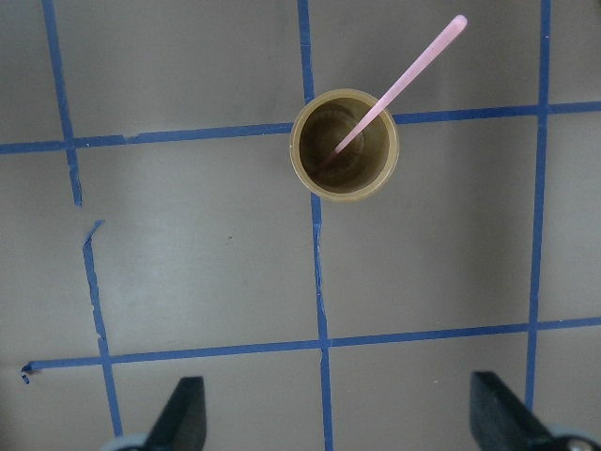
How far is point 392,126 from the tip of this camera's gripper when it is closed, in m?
0.215

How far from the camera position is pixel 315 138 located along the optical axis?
43.7 cm

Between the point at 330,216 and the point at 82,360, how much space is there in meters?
0.320

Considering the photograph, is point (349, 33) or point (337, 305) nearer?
point (349, 33)

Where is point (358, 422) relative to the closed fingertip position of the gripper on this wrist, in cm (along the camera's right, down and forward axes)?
(5.4, 17.4, 35.4)

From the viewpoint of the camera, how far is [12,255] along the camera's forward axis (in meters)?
0.461

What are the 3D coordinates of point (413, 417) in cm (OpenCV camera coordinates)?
(13.1, 22.6, 51.5)

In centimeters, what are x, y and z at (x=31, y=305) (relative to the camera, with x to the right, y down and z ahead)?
(-29.5, 8.7, 47.3)

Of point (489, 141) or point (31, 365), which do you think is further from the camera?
point (31, 365)

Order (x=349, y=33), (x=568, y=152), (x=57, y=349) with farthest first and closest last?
(x=57, y=349) > (x=568, y=152) > (x=349, y=33)

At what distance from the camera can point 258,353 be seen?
1.615 feet

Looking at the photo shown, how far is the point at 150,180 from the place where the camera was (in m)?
0.448

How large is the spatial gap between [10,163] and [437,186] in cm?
43.8

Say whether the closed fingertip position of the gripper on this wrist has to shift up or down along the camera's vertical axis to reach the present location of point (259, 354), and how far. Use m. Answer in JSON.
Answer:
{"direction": "down", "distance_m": 0.088}

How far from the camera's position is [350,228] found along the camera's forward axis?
18.29 inches

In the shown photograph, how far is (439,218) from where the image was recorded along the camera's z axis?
0.465m

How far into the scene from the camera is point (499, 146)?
1.478ft

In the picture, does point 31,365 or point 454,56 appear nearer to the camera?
point 454,56

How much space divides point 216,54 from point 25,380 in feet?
1.352

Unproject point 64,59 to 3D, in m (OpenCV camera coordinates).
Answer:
(-0.231, -0.161, 0.422)

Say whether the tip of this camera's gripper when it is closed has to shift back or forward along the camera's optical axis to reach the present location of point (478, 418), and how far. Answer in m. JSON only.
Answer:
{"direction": "back", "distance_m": 0.021}

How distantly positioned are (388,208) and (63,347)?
389mm

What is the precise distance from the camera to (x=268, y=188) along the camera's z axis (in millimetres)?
453

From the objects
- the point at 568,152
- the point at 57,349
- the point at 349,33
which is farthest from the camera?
the point at 57,349

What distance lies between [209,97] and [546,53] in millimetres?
337

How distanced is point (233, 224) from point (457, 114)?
0.256 meters

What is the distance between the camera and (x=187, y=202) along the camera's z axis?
45.4 centimetres
